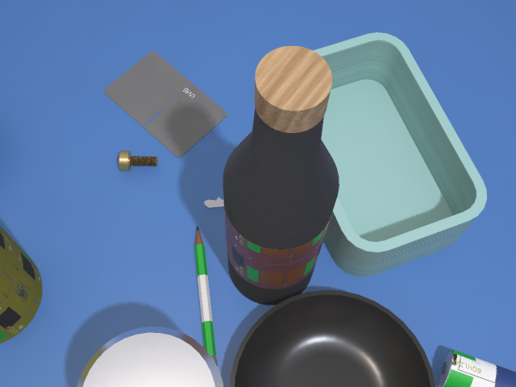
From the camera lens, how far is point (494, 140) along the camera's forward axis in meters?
0.514

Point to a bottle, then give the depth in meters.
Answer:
(280, 180), 0.304 meters

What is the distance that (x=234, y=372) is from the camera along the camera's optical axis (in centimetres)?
41.2

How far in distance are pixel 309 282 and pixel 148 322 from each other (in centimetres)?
11.3

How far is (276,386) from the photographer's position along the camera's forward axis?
16.99 inches

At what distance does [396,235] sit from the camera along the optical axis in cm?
47.7

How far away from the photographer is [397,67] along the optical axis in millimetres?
494

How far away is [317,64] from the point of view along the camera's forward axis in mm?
261

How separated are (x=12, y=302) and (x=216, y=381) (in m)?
0.151

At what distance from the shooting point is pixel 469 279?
1.535 feet

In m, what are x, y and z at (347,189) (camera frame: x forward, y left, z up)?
(0.491, -0.066, 0.003)

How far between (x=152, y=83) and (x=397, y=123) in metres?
0.194

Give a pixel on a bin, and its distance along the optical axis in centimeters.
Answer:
(392, 160), 50.2 centimeters

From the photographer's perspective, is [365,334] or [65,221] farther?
[65,221]

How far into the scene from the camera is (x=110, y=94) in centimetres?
52.2

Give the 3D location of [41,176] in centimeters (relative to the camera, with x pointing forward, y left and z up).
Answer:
(49.3, 16.0, 1.2)

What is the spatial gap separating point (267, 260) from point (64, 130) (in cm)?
22.4

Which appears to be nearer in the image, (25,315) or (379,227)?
(25,315)

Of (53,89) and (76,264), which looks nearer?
(76,264)
